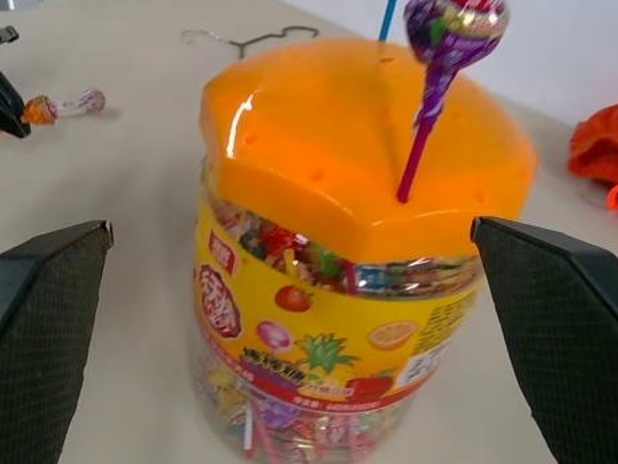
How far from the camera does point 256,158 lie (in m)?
0.189

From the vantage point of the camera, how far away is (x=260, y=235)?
8.32 inches

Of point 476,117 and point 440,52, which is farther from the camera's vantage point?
point 476,117

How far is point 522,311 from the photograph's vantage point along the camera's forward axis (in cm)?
8.9

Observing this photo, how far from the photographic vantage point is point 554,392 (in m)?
0.079

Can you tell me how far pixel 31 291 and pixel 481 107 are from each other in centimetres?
18.4

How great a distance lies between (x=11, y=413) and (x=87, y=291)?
0.094 ft

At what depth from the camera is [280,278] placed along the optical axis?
21.0 cm

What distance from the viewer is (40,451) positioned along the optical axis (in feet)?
0.226

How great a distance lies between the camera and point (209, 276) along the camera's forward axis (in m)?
0.244

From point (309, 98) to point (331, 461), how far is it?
20.2cm

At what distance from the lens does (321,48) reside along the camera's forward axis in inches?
9.07

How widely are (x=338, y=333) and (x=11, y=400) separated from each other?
168 millimetres

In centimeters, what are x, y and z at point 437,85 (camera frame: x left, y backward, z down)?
(-3.7, -15.1, -4.2)

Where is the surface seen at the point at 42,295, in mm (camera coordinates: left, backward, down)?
(36, -69, 9)

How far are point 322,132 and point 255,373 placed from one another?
4.90 inches

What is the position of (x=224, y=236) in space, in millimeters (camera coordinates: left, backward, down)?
(36, -221, 2)

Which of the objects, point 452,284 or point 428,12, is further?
point 452,284

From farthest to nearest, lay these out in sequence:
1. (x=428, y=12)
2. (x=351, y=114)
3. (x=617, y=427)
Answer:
(x=351, y=114) → (x=428, y=12) → (x=617, y=427)

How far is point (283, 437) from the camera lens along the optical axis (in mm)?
283

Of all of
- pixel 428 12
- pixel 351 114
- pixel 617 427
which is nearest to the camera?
pixel 617 427

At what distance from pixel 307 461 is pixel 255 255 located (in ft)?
0.472

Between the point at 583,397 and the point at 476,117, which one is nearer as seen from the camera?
the point at 583,397
